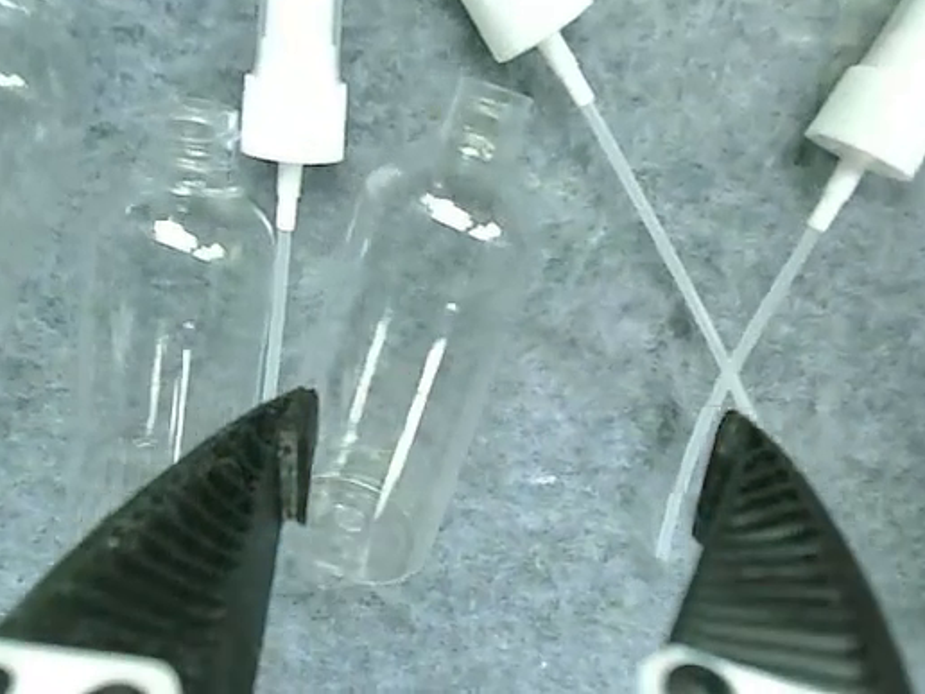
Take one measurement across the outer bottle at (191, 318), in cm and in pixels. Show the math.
Actual span ≈ 4.5 cm
Endpoints: (84, 308), (266, 326)
Span in the image = √((266 - 84)² + (326 - 308)²) = 183 px
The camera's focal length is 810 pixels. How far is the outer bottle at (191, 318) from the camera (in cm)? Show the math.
Distance = focal length × actual span / span in the image = 810 × 4.5 / 183 = 19.9 cm
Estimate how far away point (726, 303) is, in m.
0.196
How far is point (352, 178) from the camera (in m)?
0.191
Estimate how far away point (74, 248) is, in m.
0.197
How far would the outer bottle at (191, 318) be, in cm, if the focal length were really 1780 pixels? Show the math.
Distance = focal length × actual span / span in the image = 1780 × 4.5 / 183 = 43.8 cm
